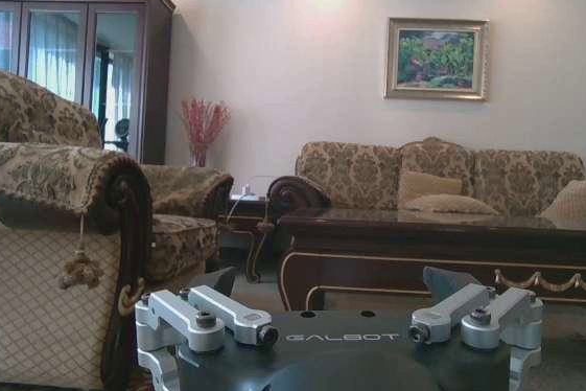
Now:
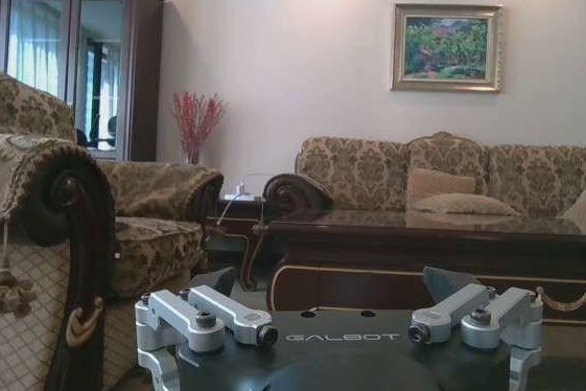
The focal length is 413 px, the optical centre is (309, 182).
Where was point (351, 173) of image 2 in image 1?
[347, 175]
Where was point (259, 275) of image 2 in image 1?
[263, 269]
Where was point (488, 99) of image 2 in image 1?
[474, 107]
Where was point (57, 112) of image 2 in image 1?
[86, 121]
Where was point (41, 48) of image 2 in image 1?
[58, 57]
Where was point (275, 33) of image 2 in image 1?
[277, 44]
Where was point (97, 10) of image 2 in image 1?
[112, 23]
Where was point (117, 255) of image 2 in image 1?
[153, 244]
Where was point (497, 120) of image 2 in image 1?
[483, 127]
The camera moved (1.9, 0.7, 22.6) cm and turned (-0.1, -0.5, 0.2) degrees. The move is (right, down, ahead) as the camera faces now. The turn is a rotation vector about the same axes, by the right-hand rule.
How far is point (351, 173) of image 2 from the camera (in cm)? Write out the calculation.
In image 1: (347, 175)
Lens distortion: small
Corrected for the turn = (347, 175) rotated by (0.1, 0.5, -0.2) degrees = (351, 174)
Disparity in y = 174 − 173 = 1 px, too small to triangulate
Depth ≈ 277.0 cm
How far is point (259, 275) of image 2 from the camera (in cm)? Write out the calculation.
In image 1: (263, 269)
Lens distortion: small
Corrected for the turn = (263, 269) rotated by (0.1, 0.5, -0.2) degrees = (267, 268)
Disparity in x = 267 − 259 = 8 px, too small to triangulate
Depth ≈ 262.9 cm
